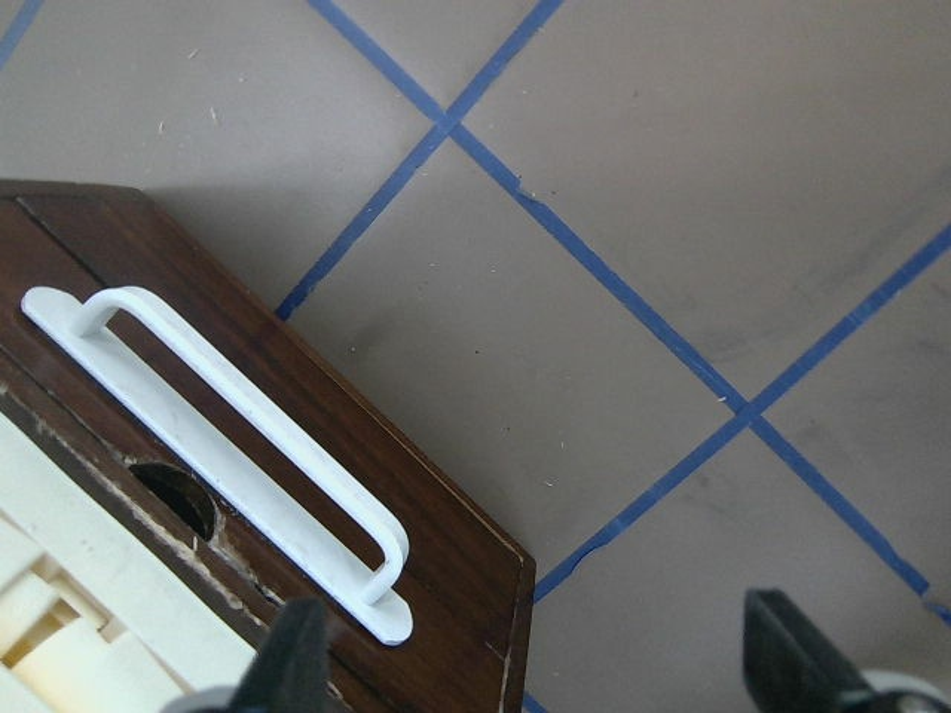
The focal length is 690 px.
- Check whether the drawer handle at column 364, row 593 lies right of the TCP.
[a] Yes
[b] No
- b
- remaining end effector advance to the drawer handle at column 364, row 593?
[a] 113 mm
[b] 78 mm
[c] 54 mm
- a
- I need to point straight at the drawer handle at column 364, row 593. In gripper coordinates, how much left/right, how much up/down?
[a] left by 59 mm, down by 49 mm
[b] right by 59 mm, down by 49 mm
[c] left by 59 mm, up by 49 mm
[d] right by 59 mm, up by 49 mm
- a
